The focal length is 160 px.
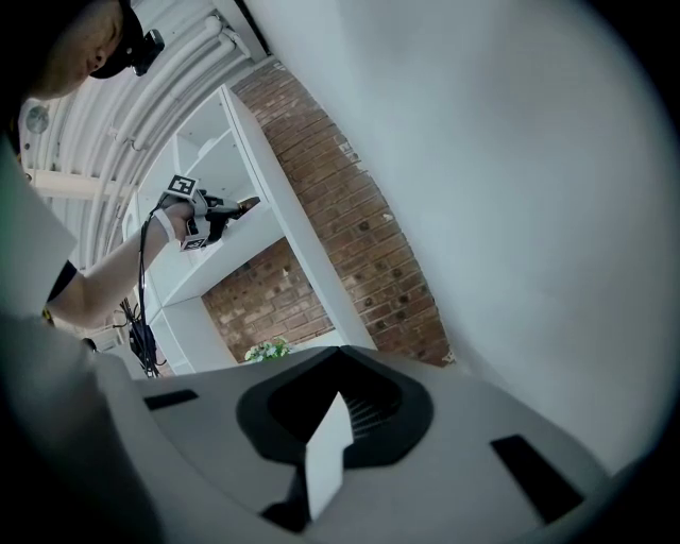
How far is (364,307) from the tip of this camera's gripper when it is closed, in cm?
60.1

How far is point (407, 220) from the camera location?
0.53m

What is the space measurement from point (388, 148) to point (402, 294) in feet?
1.80

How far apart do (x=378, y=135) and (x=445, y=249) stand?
0.36 m

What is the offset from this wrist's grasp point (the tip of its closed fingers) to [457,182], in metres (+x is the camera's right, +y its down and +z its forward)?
(0.206, -0.202, 0.115)

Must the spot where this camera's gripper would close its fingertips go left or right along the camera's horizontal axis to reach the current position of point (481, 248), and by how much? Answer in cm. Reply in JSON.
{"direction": "right", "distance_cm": 26.8}

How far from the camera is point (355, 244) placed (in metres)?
0.66

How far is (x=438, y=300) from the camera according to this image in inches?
23.43

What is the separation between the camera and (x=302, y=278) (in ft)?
2.30

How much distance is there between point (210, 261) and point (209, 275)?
0.513 ft

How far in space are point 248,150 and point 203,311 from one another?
2.568 ft

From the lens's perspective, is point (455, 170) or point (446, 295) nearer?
point (455, 170)

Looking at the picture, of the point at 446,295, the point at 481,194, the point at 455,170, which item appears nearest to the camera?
the point at 481,194

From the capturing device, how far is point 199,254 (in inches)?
15.30

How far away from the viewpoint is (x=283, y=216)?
0.35 meters

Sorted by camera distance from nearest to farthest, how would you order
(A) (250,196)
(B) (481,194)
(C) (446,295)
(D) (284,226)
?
(B) (481,194), (D) (284,226), (C) (446,295), (A) (250,196)

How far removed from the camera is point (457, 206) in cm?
25.6

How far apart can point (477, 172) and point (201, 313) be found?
3.584 feet

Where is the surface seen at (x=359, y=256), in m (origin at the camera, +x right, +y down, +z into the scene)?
(0.072, -0.049, 0.662)

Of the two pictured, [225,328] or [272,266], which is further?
[225,328]

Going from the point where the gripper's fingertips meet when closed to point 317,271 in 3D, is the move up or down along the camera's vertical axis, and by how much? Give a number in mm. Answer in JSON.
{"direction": "up", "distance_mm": 45}

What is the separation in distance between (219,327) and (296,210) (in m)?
0.87

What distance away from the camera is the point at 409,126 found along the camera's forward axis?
9.42 inches

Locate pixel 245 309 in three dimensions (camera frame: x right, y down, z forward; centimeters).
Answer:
(-50.8, 21.9, 75.4)

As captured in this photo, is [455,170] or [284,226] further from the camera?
[284,226]

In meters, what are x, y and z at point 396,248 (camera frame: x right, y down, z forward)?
(0.226, -0.084, 0.642)

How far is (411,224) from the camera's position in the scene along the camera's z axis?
51.2cm
